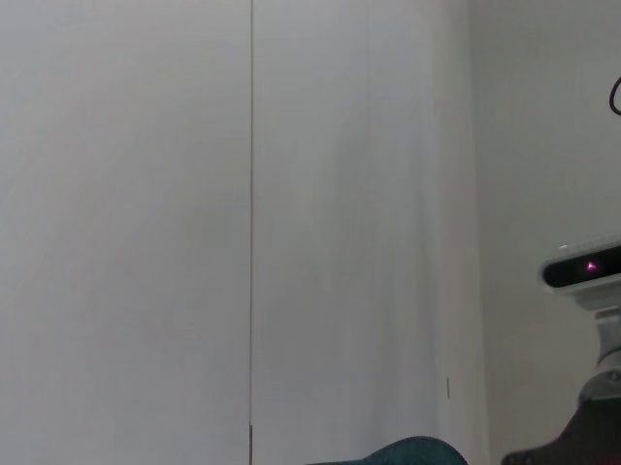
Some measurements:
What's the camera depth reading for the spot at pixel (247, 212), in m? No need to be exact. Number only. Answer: 0.68
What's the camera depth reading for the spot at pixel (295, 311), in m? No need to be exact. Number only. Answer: 0.75
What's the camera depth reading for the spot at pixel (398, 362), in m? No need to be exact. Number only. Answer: 1.05
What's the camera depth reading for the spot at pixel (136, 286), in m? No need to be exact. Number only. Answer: 0.52
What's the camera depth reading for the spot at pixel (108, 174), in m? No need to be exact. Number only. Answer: 0.50
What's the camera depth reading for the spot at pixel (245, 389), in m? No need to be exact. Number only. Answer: 0.65
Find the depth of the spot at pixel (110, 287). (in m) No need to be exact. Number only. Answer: 0.49
